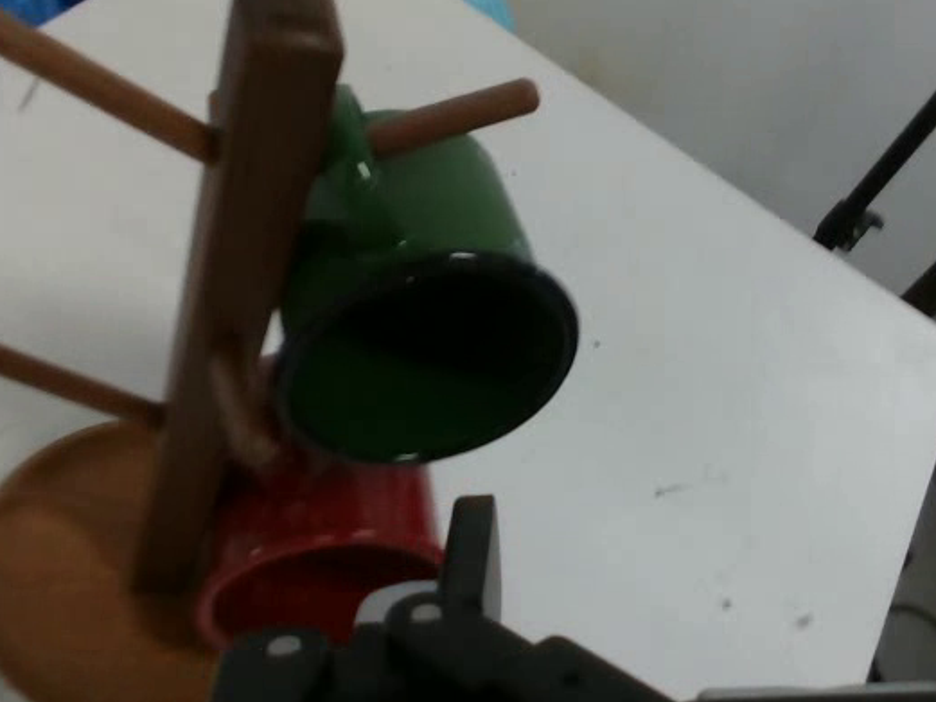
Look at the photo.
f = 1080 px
How broad is the green mug near (432,338) in m?
0.082 m
How far is the green mug near (432,338) away from the red mug near (311,535) in m?
0.081 m
What's the depth to the red mug near (311,535) in m?
0.368 m
